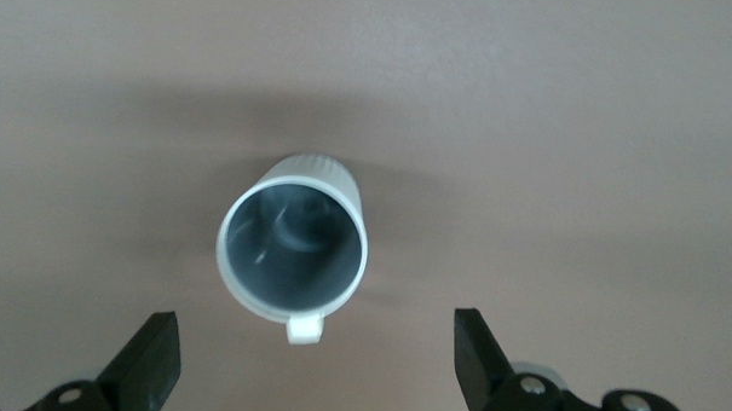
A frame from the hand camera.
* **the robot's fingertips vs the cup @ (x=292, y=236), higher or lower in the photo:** Lower
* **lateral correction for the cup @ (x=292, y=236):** Left
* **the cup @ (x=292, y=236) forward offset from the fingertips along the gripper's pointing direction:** 18 cm
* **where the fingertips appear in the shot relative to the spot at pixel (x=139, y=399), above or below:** Above
